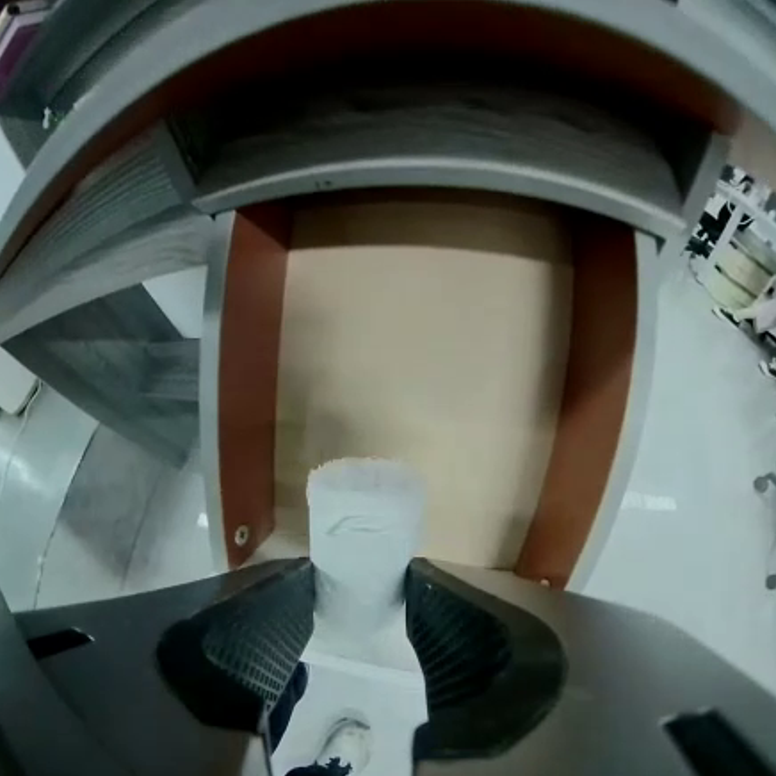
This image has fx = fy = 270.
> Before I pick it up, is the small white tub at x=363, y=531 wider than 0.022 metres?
yes
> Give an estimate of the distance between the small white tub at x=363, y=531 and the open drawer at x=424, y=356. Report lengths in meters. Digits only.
0.097
